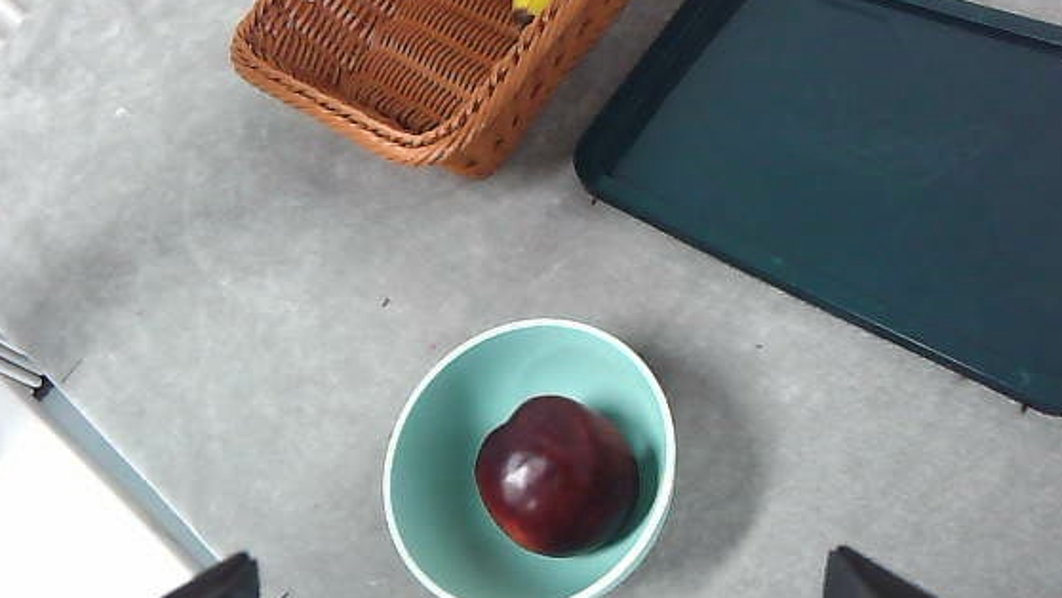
Query: Would a 3 centimetres slot accommodate the plum at pixel <558, 477> widthwise? (yes/no)
Result: No
Query: The teal bowl at pixel <427, 513> to the wicker basket at pixel <394, 69>, how far? Use a full sentence.
Result: Measured point to point, the teal bowl at pixel <427, 513> and the wicker basket at pixel <394, 69> are 29 centimetres apart.
